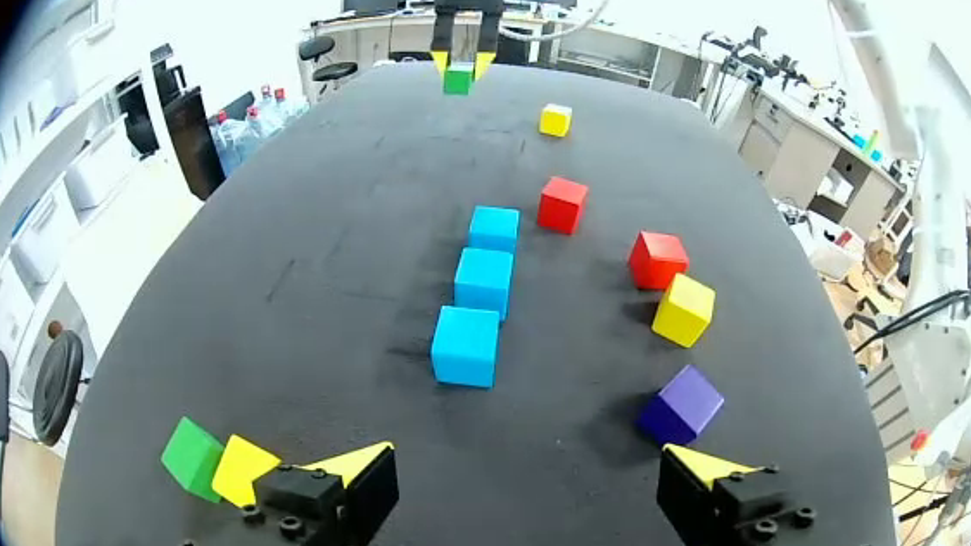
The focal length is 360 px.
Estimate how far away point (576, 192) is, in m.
0.267
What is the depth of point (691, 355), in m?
0.222
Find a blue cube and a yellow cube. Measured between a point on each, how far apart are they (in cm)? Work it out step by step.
Blue cube: pixel (465, 339), depth ≈ 17.5 cm
Yellow cube: pixel (685, 313), depth ≈ 20.7 cm
Offset across the image ≈ 12.7 cm
Depth offset = 20.7 - 17.5 = 3.2 cm
Straight-line distance = sqrt(offset across the image^2 + depth offset^2) = sqrt(12.7^2 + 3.2^2) = 13.1 cm
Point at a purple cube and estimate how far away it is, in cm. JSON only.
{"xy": [685, 408], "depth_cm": 16.4}
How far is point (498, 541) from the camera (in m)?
0.143
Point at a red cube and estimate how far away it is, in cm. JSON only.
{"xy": [657, 258], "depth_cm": 23.1}
